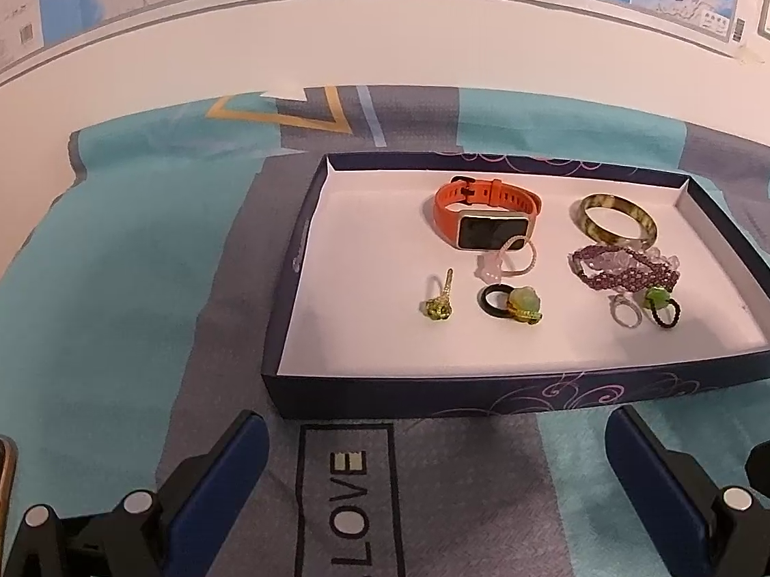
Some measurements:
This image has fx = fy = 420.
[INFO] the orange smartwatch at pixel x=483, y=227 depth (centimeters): 24
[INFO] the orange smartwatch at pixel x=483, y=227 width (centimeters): 6
